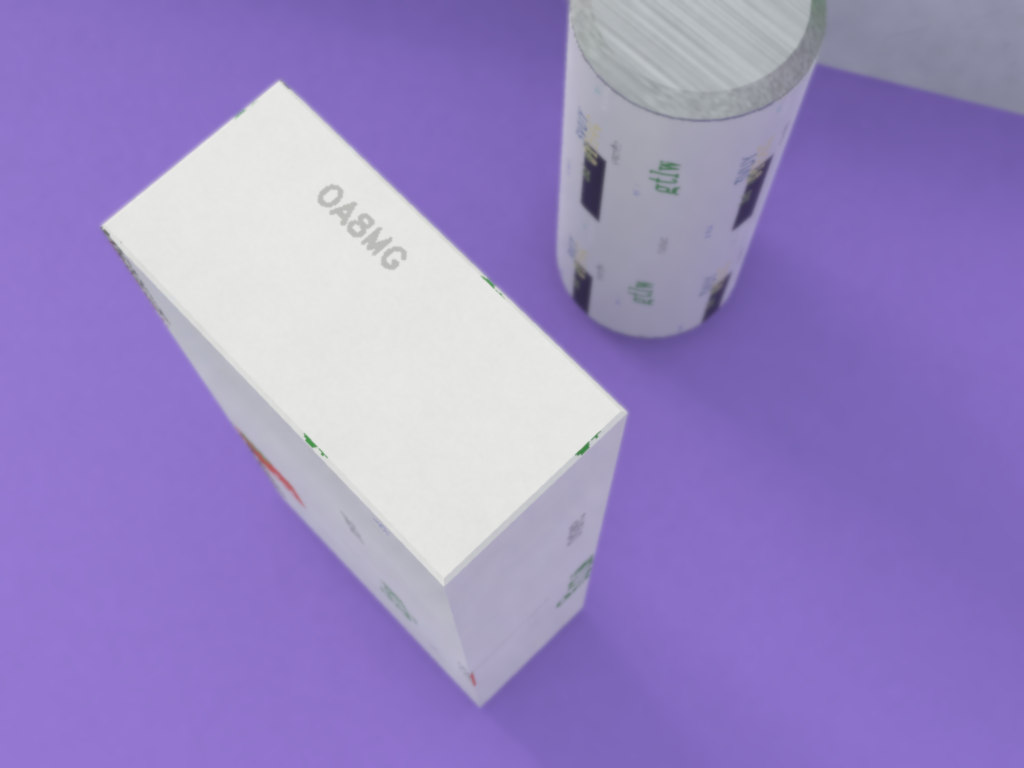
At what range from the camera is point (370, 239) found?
0.732 feet

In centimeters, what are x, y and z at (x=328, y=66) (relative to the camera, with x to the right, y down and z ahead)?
(-5.7, -9.8, 43.7)

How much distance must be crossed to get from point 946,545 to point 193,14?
0.277 metres

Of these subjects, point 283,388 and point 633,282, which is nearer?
point 283,388

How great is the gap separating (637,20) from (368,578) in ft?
0.488

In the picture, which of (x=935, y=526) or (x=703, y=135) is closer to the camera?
(x=703, y=135)

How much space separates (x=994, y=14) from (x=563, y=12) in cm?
12.9

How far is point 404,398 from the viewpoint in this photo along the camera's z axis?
215 millimetres

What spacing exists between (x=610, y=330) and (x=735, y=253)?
56mm

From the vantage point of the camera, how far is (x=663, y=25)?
0.286 m

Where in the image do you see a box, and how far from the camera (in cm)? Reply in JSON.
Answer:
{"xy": [382, 384], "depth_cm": 21.6}

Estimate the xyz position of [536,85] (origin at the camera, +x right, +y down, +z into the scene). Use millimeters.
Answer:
(8, -92, 434)

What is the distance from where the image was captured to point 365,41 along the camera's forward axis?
1.441 ft

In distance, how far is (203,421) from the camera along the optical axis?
400 millimetres

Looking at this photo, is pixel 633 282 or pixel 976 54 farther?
pixel 976 54

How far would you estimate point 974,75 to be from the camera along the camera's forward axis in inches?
16.46

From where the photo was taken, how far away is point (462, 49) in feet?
1.437

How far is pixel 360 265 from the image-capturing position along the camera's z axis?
0.728 feet
